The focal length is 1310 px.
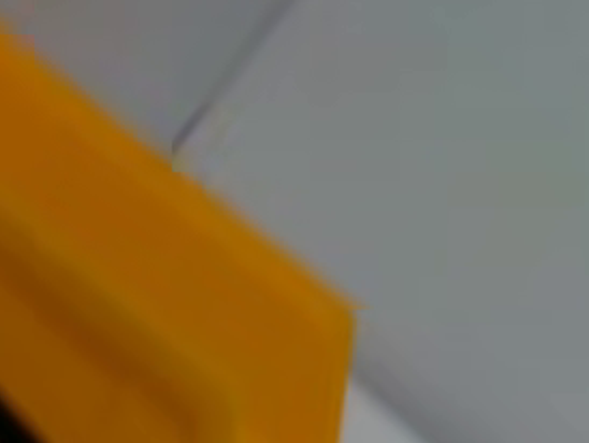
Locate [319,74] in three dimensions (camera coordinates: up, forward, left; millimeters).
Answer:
(96, 850, -16)

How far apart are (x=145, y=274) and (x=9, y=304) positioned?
0.126 meters

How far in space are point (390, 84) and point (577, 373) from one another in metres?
0.217

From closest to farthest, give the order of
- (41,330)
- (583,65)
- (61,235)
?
(41,330) < (61,235) < (583,65)

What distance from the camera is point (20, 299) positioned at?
13.90 inches

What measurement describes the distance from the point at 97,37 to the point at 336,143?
0.686ft

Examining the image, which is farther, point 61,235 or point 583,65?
point 583,65

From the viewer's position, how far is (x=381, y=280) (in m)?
0.843

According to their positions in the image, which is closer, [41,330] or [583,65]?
[41,330]

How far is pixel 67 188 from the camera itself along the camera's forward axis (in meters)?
0.482

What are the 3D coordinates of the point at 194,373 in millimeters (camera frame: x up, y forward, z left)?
(-38, 338, 25)

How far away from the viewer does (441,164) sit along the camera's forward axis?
0.827 meters

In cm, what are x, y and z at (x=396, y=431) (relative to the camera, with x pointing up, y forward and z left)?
(-12.5, 78.6, -6.1)

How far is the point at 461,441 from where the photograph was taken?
832 millimetres

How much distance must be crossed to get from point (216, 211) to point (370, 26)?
1.278ft

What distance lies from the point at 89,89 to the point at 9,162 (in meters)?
0.241

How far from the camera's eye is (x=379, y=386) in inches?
33.35

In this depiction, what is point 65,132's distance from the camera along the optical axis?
0.482 m

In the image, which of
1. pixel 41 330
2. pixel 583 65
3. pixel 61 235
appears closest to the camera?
pixel 41 330

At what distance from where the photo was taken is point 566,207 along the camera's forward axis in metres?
0.804

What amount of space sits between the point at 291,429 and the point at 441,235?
0.376 m

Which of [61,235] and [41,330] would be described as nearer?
[41,330]

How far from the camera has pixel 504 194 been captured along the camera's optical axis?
81.6 centimetres
